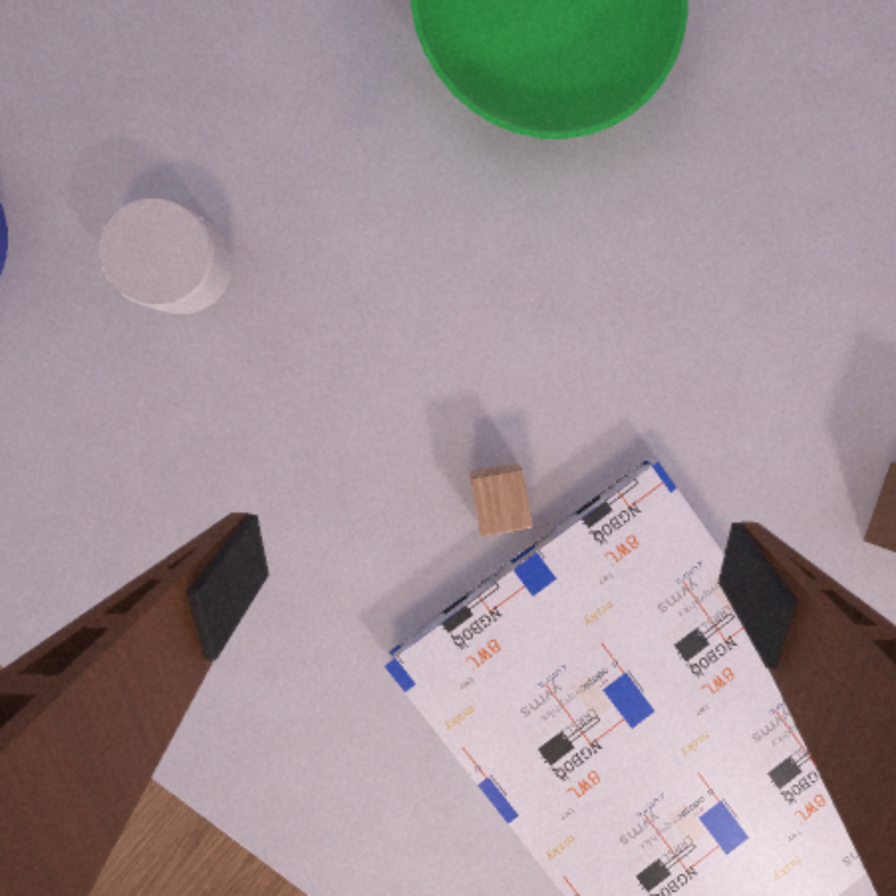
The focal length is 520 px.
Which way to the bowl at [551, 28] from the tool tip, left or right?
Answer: Right.
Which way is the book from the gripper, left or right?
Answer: Right.
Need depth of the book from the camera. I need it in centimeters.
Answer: 25.6 cm.
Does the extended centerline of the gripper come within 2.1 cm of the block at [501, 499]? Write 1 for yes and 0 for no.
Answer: 0
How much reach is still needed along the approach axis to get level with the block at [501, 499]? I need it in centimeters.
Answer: 10.4 cm.
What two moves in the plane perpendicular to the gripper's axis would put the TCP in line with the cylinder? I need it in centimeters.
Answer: 14.8 cm left, 5.3 cm up.
